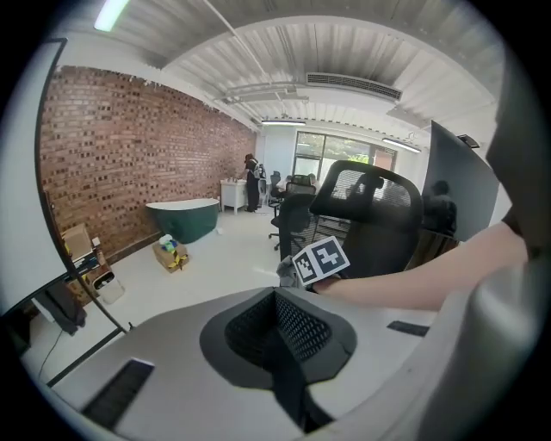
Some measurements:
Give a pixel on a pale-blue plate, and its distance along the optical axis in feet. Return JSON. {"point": null, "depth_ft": null}
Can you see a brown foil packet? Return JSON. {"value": false}
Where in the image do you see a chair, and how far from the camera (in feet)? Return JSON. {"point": [370, 214], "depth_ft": 1.1}
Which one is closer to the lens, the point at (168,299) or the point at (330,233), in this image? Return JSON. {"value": "point at (330,233)"}
